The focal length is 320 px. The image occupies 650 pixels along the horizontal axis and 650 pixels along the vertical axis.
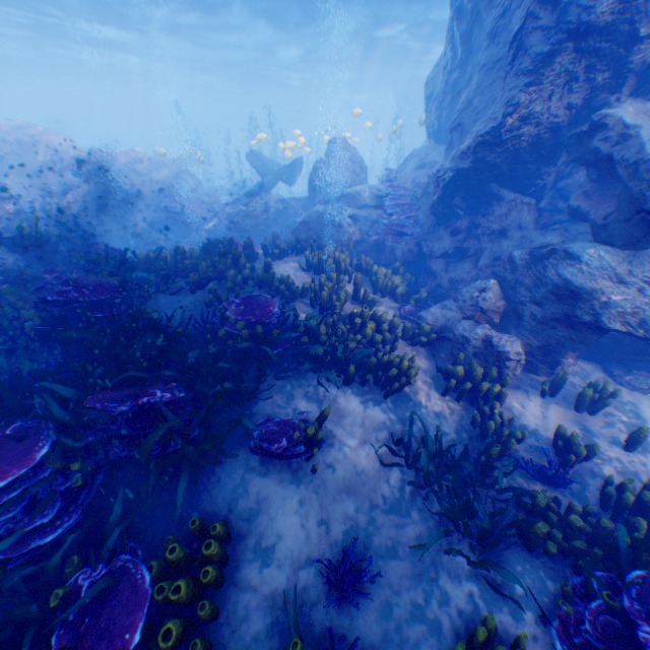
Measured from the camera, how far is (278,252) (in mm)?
9508

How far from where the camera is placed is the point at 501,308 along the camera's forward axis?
23.0 ft

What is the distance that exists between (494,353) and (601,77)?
226 inches

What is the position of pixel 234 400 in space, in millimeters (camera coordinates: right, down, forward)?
(-1455, 1211, 5203)

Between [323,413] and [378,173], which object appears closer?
[323,413]

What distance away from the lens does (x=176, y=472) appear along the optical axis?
446 cm

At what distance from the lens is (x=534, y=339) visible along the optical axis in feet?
22.0

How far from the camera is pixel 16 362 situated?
18.2 ft

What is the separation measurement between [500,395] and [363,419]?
2662 millimetres

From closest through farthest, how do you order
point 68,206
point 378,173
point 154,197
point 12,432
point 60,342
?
1. point 12,432
2. point 60,342
3. point 68,206
4. point 154,197
5. point 378,173

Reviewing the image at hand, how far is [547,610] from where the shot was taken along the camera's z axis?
377 cm

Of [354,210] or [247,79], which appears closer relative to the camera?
[354,210]

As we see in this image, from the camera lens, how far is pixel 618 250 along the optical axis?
5758 millimetres

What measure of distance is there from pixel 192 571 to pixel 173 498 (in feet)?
3.18

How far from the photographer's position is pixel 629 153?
538 cm

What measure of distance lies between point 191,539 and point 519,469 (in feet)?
16.9

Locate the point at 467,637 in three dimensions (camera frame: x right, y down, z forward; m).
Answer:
(1.44, 3.15, 3.28)

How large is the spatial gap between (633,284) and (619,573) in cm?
445

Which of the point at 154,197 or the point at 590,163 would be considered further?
the point at 154,197

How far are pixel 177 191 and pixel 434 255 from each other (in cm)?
1455

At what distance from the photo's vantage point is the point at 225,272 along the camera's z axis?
26.6ft

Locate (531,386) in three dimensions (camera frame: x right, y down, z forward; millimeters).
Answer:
(4434, 1318, 6973)

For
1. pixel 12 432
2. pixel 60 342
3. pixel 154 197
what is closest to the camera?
pixel 12 432
